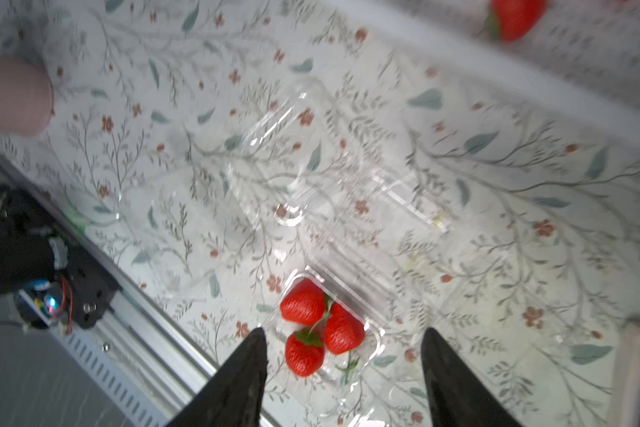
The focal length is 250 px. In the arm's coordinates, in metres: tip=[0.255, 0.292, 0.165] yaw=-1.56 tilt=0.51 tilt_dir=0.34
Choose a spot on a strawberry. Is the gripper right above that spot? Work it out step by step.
Strawberry: at (343, 326)
Going straight down, the gripper lands at: (375, 256)
Gap right in the image ≈ -0.026 m
Gap up in the image ≈ -0.054 m
Image right, in the arm's axes = (cos(yaw), sin(yaw)) = (cos(-1.56), sin(-1.56)) = (0.011, -1.000)
Image up, in the arm's axes = (-sin(yaw), cos(yaw)) = (1.000, 0.011)
Move = gap right · image right + gap up · image up = -0.026 · (0.011, -1.000) + (-0.054) · (1.000, 0.011) = (-0.054, 0.025) m
Goal = tip + move = (0.255, 0.292) + (-0.054, 0.025) = (0.201, 0.317) m
Length of the move = √((-0.054)² + 0.025²) = 0.060 m
Lined up (within 0.02 m)? 0.060 ≥ 0.02, so no
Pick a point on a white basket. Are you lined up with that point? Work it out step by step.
White basket: at (609, 61)
Going straight down, the gripper lands at: (375, 256)
Gap right in the image ≈ 0.196 m
Gap up in the image ≈ 0.163 m
Image right, in the arm's axes = (cos(yaw), sin(yaw)) = (cos(-1.56), sin(-1.56)) = (0.011, -1.000)
Image up, in the arm's axes = (-sin(yaw), cos(yaw)) = (1.000, 0.011)
Move = gap right · image right + gap up · image up = 0.196 · (0.011, -1.000) + 0.163 · (1.000, 0.011) = (0.165, -0.194) m
Goal = tip + move = (0.255, 0.292) + (0.165, -0.194) = (0.420, 0.098) m
Length of the move = √(0.165² + (-0.194)²) = 0.255 m
Lined up (within 0.02 m)? 0.255 ≥ 0.02, so no
